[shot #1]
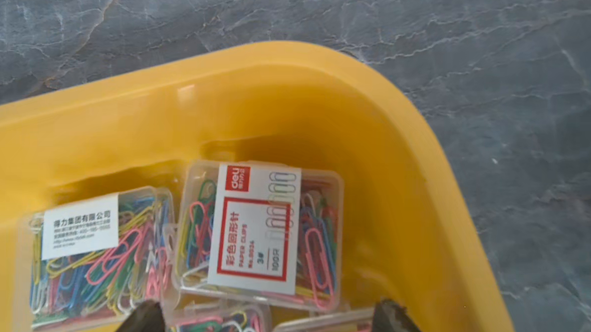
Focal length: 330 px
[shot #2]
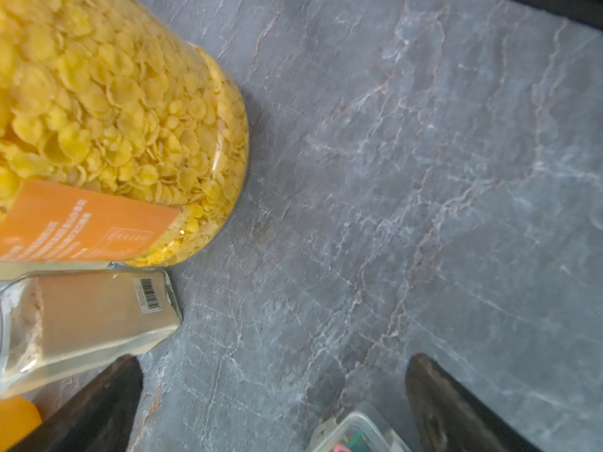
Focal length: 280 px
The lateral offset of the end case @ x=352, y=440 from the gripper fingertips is 3.5 cm to the right.
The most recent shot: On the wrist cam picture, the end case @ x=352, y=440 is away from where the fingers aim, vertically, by 5.6 cm down.
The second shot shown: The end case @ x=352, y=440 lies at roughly 12.6 cm from the camera.
